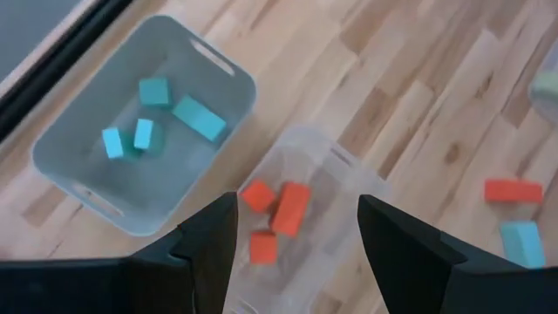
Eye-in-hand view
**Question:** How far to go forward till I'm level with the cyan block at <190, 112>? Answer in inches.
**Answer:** Approx. 9.6 in.

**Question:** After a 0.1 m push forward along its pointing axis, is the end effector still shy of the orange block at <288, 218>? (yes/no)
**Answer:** Yes.

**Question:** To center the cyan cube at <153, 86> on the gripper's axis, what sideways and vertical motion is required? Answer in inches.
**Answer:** 6.2 in to the left; 0.9 in up.

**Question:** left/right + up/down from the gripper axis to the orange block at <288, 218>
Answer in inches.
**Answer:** 0.1 in to the left; 4.8 in down.

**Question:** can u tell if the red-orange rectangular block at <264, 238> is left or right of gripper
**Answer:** Left.

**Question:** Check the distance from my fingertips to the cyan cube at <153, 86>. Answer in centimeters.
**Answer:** Approx. 28.2 cm.

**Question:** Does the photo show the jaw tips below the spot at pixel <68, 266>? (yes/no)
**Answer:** No.

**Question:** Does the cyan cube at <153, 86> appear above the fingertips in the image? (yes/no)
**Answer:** Yes.

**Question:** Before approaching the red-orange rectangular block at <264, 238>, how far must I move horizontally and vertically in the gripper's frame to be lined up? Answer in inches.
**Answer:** 1.2 in to the left; 5.5 in down.

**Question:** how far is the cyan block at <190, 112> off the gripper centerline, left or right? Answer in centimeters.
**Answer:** 12.1 cm to the left.

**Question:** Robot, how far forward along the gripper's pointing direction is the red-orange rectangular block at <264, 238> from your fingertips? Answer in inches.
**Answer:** Approx. 7.0 in.

